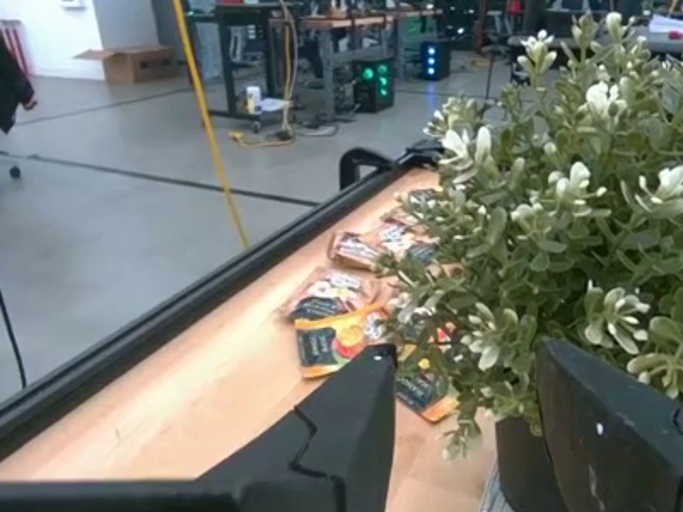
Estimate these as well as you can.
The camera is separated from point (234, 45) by 4266 millimeters.
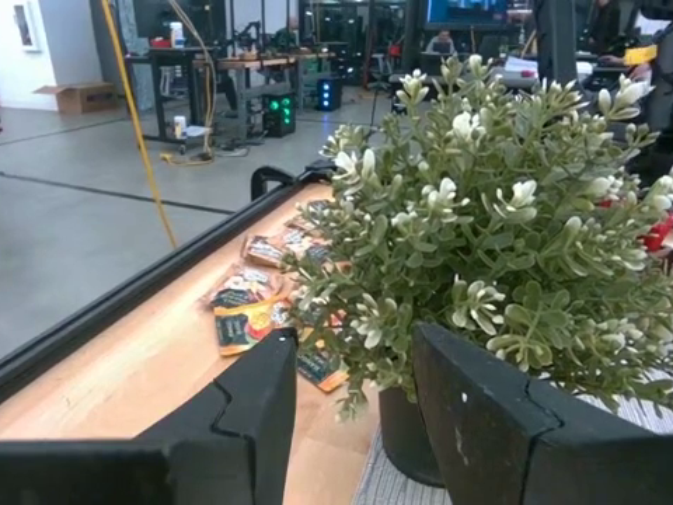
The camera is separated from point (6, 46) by 5275 millimeters.
